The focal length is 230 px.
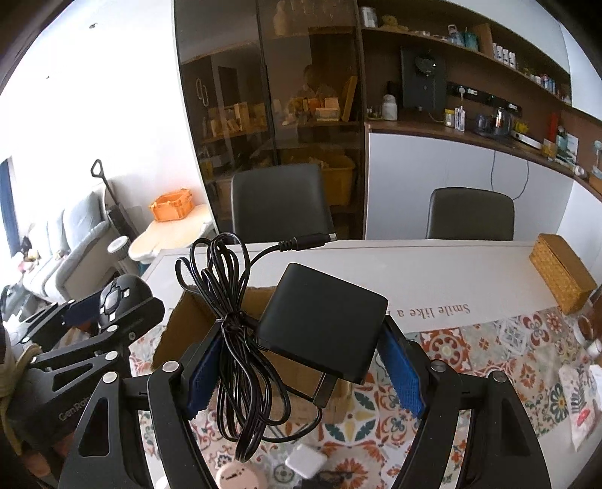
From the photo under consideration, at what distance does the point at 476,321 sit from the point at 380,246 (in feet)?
1.035

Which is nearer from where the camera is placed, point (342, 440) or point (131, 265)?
point (342, 440)

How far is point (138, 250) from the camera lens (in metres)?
1.181

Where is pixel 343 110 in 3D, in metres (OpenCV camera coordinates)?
(0.181, -0.690, 0.907)

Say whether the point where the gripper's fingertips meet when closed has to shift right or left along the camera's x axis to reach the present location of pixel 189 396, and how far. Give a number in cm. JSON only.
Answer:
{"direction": "left", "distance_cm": 3.8}

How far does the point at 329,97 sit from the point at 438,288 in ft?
3.246

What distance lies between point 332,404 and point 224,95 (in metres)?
1.219

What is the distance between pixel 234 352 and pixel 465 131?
140.2 cm

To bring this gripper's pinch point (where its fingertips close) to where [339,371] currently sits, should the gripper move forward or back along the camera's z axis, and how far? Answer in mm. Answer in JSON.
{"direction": "back", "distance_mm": 43}

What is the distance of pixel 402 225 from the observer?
1051 millimetres

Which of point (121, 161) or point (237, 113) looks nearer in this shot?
point (237, 113)

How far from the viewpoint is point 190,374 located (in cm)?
6.5

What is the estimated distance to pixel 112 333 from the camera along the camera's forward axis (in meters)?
0.081

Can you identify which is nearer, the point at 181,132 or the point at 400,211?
the point at 400,211

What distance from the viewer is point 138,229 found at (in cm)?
174.1

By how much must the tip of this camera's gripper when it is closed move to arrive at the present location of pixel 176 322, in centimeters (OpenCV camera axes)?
(-17.6, 4.9, 14.5)

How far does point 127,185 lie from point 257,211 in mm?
1495

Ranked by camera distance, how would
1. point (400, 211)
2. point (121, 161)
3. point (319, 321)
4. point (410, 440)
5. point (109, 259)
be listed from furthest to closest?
1. point (109, 259)
2. point (121, 161)
3. point (400, 211)
4. point (410, 440)
5. point (319, 321)

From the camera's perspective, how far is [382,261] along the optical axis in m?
0.548

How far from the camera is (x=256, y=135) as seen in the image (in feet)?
3.288

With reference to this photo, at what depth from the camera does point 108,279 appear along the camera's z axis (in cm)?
152.7

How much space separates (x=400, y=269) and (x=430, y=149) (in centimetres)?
65.2

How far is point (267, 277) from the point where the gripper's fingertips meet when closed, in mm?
421

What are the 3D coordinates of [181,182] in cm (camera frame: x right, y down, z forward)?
(-89.5, -56.2, 146.0)

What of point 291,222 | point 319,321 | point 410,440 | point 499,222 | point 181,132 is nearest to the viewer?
point 319,321

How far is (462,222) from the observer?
0.576 meters

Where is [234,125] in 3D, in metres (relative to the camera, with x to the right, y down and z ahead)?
(-0.346, -0.666, 0.979)
